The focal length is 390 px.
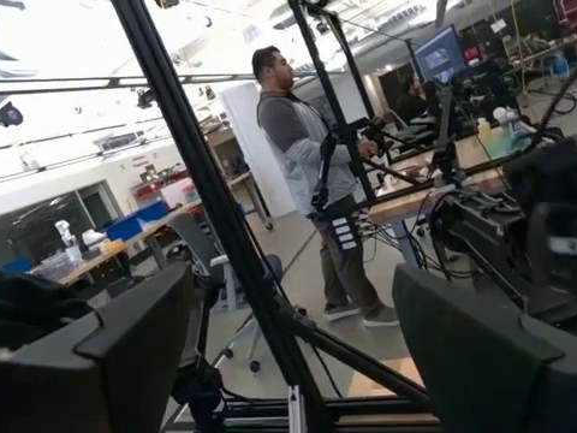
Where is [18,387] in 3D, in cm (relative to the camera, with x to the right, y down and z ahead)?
(-2.9, 1.8, 4.0)

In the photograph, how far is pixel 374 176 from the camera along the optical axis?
6.579 feet

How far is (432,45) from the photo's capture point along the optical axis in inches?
111.22

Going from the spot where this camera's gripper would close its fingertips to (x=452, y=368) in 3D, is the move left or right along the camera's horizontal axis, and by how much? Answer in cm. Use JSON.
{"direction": "right", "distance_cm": 3.1}

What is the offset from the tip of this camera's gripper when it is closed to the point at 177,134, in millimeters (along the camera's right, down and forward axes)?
(-162, -135, 435)

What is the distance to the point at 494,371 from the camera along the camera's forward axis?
0.231 feet

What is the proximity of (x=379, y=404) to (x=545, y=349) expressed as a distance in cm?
64.7

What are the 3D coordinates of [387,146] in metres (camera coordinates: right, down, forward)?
(0.667, -0.480, 2.712)

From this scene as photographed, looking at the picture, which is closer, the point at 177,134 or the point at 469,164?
the point at 177,134

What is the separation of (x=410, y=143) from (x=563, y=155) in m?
2.475

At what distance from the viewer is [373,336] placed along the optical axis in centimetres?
239.5

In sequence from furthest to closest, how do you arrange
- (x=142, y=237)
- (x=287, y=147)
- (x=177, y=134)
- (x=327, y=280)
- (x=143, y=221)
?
(x=143, y=221), (x=142, y=237), (x=327, y=280), (x=287, y=147), (x=177, y=134)

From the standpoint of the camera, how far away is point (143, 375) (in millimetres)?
72

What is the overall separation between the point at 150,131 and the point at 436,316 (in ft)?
19.768

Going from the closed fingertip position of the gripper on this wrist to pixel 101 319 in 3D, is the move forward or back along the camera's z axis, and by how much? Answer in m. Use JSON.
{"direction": "back", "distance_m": 0.041}

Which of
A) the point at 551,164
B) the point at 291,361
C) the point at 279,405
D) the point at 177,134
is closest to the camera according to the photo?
the point at 551,164

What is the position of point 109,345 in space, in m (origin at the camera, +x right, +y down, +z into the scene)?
(-0.029, 0.021, 0.060)

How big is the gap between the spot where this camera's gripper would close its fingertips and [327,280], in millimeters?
2627

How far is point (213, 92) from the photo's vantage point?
5460 mm

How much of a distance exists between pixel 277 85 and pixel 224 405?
85.11 inches

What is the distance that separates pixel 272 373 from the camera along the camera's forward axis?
96.46 inches

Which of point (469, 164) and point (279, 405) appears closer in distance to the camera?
point (279, 405)

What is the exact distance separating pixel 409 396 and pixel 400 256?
8.669ft

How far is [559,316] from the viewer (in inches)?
17.27

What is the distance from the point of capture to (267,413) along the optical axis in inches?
28.94

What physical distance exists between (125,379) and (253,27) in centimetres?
541.2

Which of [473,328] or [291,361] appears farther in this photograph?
[291,361]
